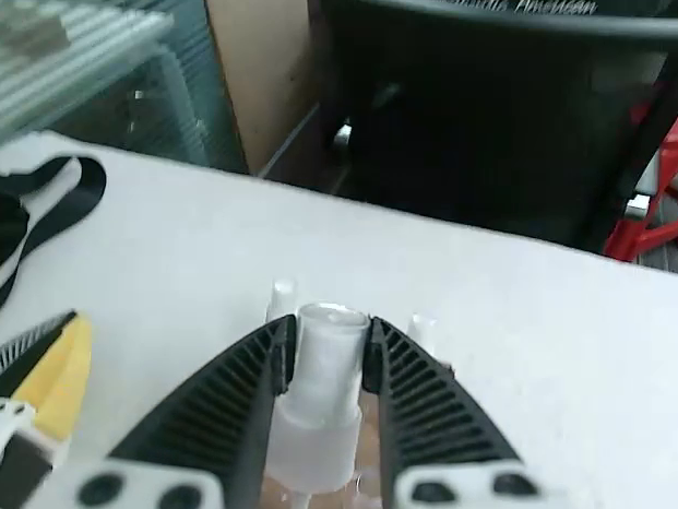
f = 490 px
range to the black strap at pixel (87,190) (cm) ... 65.7
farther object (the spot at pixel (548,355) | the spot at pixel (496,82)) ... spot at pixel (496,82)
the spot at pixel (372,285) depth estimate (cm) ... 51.9
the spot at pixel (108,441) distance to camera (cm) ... 42.2
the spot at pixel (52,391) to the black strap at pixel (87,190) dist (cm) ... 47.9
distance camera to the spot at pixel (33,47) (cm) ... 91.3
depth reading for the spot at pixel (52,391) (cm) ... 24.4
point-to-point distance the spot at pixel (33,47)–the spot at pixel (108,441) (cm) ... 81.6
